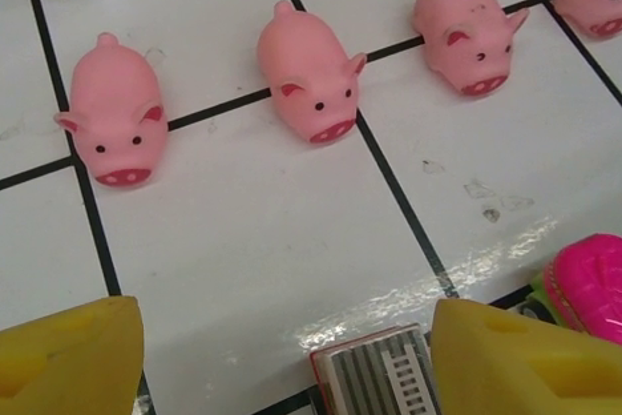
Question: In a sideways sweep starting at the far right edge of the camera view, does the gripper line up with the pink-topped toy at (114, 119) before or after its current spot?
Answer: after

Question: Compared with panning left, does panning the camera right carry more or less chance of the pink-topped toy at (114, 119) blocking the middle of the view?
Answer: less

